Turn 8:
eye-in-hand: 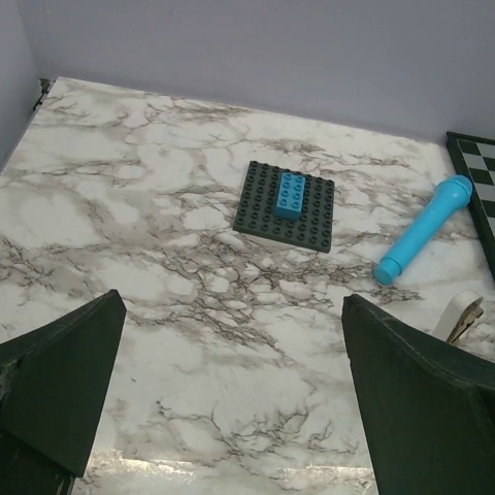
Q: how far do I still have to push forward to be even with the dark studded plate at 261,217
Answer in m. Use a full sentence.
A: In the gripper's forward direction, the gap from the tips to the dark studded plate at 261,217 measures 0.29 meters.
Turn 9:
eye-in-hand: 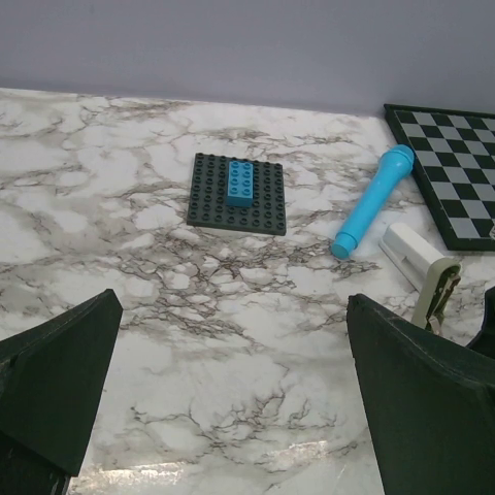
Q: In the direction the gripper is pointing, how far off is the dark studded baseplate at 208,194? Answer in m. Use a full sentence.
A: Counting only the direction the gripper points, the dark studded baseplate at 208,194 is ahead of the jaw tips by 0.32 meters.
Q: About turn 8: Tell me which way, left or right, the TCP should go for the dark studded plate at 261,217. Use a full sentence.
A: Relative to the end effector, the dark studded plate at 261,217 falls on the right.
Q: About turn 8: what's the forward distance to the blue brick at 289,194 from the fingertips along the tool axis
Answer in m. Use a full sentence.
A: Only counting the approach direction, the blue brick at 289,194 is forward of the fingertip plane by 0.32 meters.
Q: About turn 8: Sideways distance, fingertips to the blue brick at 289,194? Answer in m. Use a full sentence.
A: Compared with the fingertips, the blue brick at 289,194 sits off to the side by 0.06 meters right.
